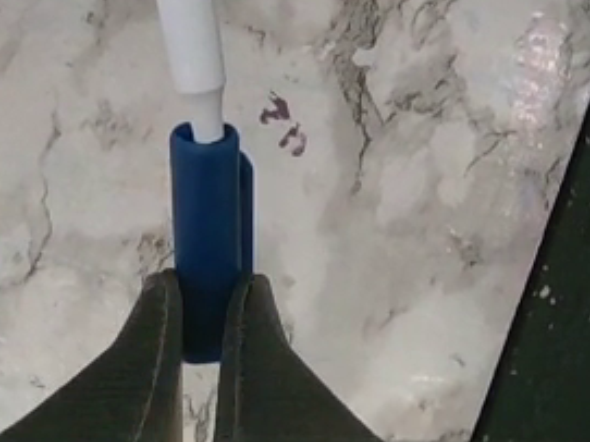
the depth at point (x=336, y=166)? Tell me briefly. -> Somewhere near 27.2 cm.
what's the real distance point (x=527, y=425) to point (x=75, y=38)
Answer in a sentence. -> I'd say 18.9 cm.
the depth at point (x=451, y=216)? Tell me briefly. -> Somewhere near 27.3 cm.
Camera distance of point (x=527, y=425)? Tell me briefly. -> About 27.0 cm from the camera.
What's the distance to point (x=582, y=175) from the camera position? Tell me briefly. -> Roughly 27.6 cm.
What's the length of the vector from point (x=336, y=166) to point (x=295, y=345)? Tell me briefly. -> Estimated: 5.8 cm.
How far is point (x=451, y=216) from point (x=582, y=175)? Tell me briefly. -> roughly 4.4 cm
